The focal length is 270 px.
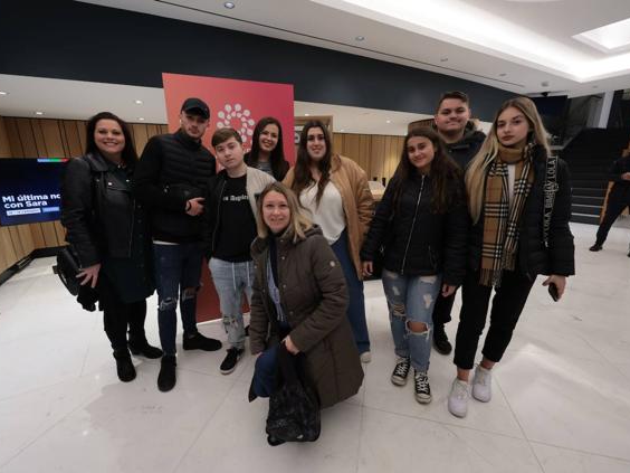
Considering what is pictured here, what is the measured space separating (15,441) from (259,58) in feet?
12.9

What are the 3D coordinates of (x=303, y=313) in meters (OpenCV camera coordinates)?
(-0.07, 0.41, 1.44)

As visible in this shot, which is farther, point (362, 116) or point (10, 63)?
point (362, 116)

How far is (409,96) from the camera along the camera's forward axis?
4731mm

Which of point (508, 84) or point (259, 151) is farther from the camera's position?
point (508, 84)

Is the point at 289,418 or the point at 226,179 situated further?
the point at 226,179

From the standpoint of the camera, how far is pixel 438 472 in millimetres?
1304

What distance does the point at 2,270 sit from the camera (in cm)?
351

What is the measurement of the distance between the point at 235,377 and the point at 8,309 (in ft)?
9.72

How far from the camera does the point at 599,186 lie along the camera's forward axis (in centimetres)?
745

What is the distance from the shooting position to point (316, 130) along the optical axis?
1.65 metres

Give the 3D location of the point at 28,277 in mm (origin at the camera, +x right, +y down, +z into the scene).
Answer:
(-4106, 593, 3711)

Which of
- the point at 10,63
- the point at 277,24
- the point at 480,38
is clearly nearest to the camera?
the point at 10,63

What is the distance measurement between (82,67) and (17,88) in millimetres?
888

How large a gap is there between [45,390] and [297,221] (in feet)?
6.81

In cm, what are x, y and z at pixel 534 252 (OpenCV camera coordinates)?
(105, 8, 138)

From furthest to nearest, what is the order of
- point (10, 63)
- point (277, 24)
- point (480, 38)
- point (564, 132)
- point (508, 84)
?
1. point (564, 132)
2. point (508, 84)
3. point (480, 38)
4. point (277, 24)
5. point (10, 63)

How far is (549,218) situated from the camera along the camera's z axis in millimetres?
1348

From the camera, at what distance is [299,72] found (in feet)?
11.9

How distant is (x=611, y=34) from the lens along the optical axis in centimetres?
492

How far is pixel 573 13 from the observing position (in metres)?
3.86

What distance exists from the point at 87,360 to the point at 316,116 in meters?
4.37

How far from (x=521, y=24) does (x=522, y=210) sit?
450cm
